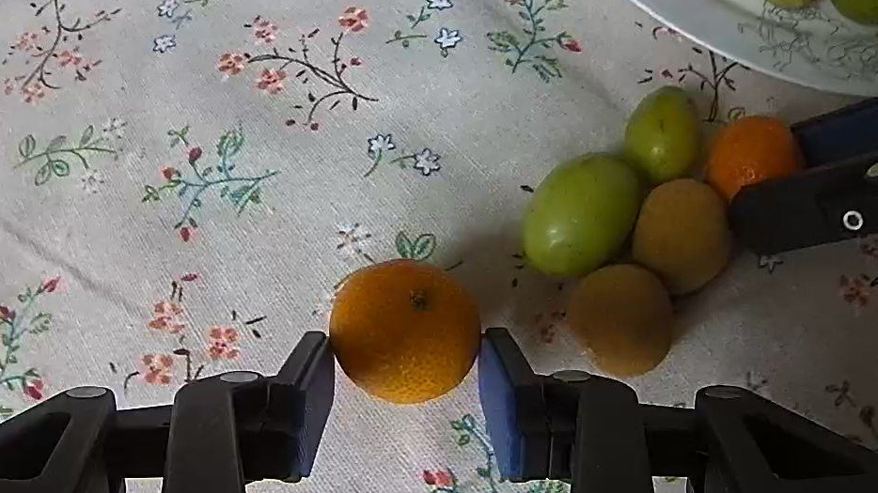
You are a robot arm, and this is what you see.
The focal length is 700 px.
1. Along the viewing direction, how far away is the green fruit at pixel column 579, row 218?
0.17 m
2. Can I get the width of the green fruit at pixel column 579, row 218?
0.03 m
